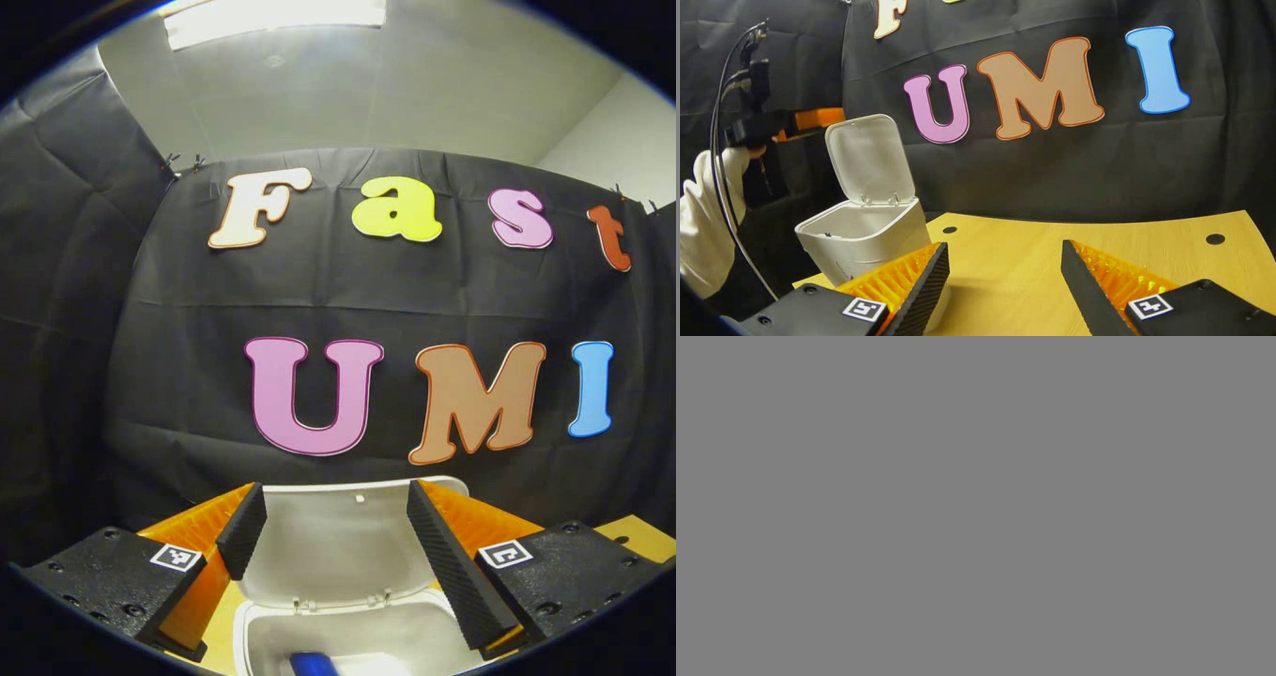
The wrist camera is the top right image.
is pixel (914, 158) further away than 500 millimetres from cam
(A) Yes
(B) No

(A)

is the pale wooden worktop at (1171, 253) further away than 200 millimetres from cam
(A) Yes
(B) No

(A)

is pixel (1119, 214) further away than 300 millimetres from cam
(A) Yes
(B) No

(A)

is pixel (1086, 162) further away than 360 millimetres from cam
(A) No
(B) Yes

(B)

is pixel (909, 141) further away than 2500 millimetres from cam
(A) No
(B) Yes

(A)

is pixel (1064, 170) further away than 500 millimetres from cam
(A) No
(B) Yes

(B)

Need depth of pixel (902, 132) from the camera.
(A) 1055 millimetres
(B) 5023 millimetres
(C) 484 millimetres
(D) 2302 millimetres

(A)

